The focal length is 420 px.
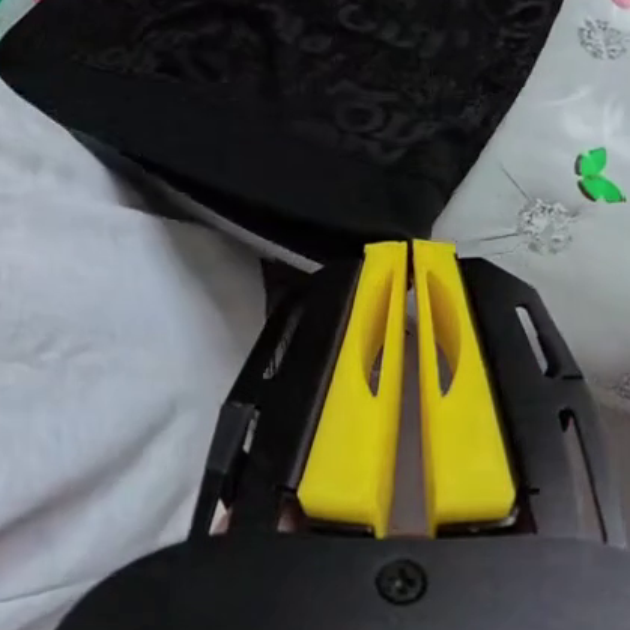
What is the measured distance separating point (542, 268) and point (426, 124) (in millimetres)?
127

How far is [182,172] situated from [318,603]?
341 millimetres

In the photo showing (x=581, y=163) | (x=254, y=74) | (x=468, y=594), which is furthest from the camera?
(x=254, y=74)

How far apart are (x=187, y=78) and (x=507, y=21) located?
27.4cm

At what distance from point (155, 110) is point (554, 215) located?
1.120ft

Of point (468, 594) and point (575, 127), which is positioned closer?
point (468, 594)

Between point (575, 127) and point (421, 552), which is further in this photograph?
point (575, 127)

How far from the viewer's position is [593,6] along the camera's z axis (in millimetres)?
220

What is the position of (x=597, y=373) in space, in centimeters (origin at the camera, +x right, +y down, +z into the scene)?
(19.4, 4.7, 25.2)

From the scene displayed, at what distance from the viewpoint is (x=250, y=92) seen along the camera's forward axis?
0.310 meters

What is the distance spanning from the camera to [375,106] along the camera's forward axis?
0.277 m

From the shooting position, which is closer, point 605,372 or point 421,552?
point 421,552

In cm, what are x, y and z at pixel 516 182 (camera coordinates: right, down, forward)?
(13.3, -8.6, 24.8)

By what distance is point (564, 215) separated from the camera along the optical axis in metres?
0.237

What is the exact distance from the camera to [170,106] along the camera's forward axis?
0.336m

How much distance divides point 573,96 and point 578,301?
147 millimetres

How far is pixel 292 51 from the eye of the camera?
11.82 inches

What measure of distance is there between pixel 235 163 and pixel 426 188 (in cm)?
15.0

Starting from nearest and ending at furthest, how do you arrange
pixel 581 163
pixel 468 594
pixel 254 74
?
pixel 468 594
pixel 581 163
pixel 254 74

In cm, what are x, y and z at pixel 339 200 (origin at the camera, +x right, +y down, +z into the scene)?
(1.6, -8.0, 28.9)

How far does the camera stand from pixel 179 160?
0.332m

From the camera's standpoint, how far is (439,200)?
261mm

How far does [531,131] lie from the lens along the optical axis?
244 millimetres
